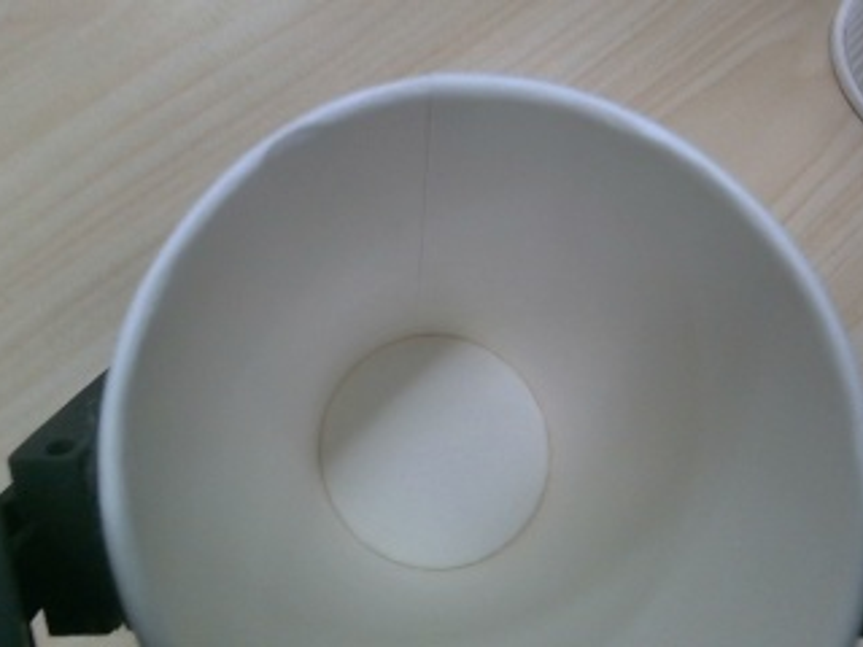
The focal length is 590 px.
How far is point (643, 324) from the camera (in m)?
0.082
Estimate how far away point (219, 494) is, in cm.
7.5
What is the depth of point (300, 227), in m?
0.076
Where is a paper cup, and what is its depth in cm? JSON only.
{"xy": [486, 424], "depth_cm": 12.5}
